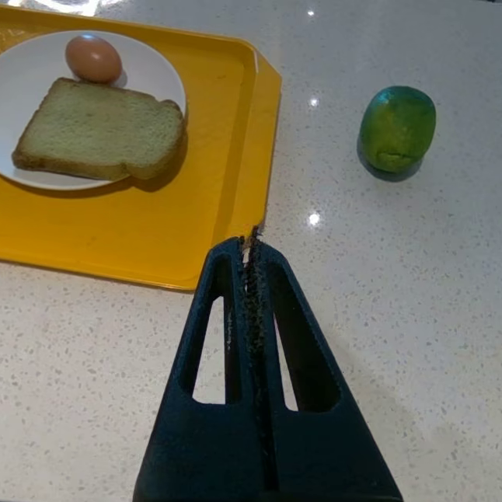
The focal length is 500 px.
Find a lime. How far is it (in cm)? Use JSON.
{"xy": [399, 117], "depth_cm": 41.6}
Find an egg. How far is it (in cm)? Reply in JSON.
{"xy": [91, 55], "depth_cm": 46.2}
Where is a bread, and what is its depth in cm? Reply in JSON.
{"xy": [102, 133], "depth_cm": 43.0}
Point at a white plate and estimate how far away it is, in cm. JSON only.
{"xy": [12, 84], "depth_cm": 47.8}
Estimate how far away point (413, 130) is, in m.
0.415
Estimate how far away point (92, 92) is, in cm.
46.0
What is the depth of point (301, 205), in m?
0.439
